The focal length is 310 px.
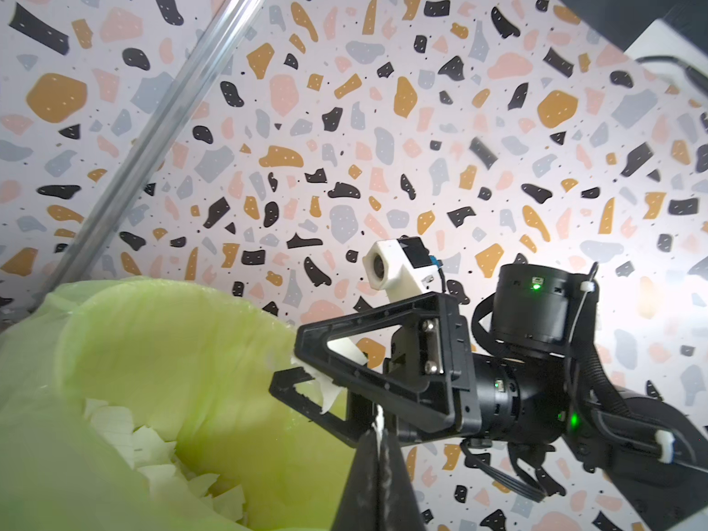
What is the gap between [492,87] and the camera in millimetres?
503

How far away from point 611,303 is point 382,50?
0.541 meters

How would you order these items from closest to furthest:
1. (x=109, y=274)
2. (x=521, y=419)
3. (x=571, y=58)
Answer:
(x=521, y=419) → (x=571, y=58) → (x=109, y=274)

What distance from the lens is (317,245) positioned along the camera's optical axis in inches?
21.06

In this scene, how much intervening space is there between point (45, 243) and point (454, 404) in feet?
2.182

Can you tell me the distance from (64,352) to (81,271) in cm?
51.3

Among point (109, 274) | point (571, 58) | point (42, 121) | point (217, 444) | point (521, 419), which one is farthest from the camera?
point (109, 274)

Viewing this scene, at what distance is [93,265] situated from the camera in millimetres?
591

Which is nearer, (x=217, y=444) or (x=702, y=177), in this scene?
(x=217, y=444)

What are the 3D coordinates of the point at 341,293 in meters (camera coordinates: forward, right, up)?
(0.527, -0.019, -0.045)

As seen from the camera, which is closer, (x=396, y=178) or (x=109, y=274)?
(x=396, y=178)

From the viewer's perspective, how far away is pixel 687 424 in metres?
0.168

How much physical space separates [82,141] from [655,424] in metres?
0.702

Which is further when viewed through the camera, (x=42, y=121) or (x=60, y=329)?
(x=42, y=121)

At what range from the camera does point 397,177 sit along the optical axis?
52.0cm

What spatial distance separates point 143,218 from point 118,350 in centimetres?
36.0

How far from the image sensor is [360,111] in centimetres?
52.9

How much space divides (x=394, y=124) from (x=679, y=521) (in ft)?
1.730

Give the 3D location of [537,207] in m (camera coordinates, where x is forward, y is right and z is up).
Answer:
(0.484, 0.305, 0.089)

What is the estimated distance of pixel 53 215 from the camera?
515mm

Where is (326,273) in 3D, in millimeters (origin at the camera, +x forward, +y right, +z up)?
(531, -44, -14)

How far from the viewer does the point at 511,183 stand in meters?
0.493

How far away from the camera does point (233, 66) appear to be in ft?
1.822
